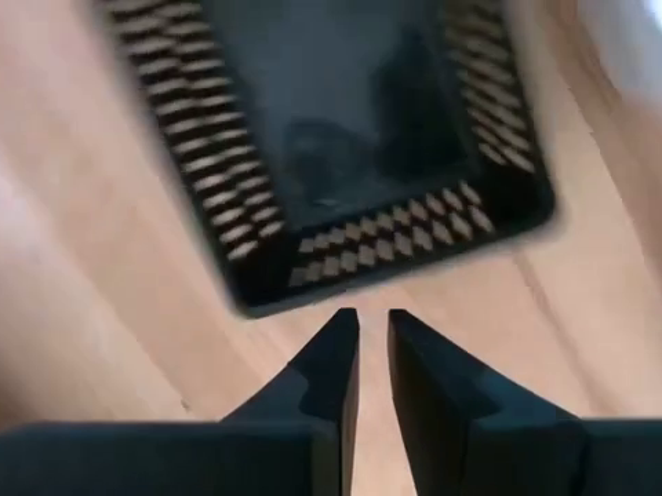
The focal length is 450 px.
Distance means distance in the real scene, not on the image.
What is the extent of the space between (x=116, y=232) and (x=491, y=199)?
0.580 feet

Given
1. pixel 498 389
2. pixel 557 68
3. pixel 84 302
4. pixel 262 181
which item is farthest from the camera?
pixel 84 302

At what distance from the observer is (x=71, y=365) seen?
25.3 centimetres

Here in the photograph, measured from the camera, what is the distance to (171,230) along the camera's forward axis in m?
0.216

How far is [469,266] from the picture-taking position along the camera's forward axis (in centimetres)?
19.5

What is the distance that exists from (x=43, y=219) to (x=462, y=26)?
21.5cm

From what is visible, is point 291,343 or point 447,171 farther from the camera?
point 291,343

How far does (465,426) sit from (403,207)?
0.455 feet

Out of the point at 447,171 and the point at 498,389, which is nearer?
the point at 498,389

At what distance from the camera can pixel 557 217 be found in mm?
181

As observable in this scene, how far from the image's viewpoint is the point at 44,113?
0.209 m

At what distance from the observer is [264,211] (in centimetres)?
20.1

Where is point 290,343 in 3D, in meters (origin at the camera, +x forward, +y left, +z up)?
(0.223, 0.020, -0.048)

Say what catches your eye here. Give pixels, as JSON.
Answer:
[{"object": "black mesh basket", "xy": [349, 138]}]

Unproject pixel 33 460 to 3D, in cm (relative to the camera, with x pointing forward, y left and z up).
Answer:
(3.5, 2.4, -1.7)

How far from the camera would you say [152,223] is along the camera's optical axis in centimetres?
21.7

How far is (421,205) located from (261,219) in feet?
0.232

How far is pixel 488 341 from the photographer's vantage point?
20.3 cm
